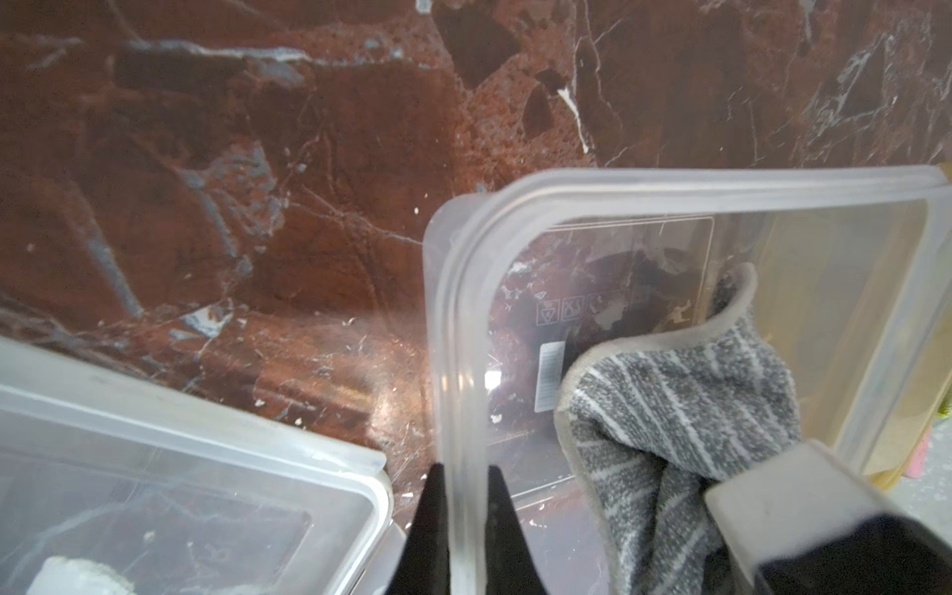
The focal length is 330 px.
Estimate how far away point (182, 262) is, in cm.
10.3
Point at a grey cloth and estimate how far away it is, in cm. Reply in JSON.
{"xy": [684, 407], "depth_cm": 13.8}
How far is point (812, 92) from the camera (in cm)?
19.0
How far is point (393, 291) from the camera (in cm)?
13.0
